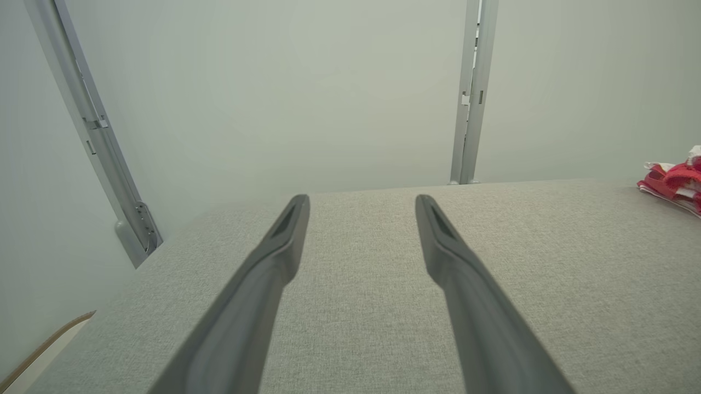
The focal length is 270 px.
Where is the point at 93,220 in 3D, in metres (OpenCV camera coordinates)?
(-0.628, 0.080, 0.626)

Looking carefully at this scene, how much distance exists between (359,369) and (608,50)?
935 mm

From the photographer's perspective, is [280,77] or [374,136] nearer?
[280,77]

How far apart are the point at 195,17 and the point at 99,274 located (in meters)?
0.67

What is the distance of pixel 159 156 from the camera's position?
76.5 centimetres

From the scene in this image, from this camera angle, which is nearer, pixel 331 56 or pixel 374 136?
pixel 331 56

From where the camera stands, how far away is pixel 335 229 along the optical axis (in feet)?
1.26

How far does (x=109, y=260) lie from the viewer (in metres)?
0.67

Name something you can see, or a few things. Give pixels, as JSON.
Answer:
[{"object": "garment", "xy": [671, 180]}]

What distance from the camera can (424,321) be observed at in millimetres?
245

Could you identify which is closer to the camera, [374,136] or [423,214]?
[423,214]

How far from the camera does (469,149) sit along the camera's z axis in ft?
2.54

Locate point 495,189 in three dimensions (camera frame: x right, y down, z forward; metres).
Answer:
(0.259, 0.003, 0.477)

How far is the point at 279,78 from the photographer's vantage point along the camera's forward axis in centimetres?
68.1

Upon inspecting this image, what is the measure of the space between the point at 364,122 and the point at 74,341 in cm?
66.9

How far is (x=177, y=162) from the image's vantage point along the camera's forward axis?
0.77m

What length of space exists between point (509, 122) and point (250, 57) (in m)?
0.71

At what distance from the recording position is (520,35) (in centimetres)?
64.3
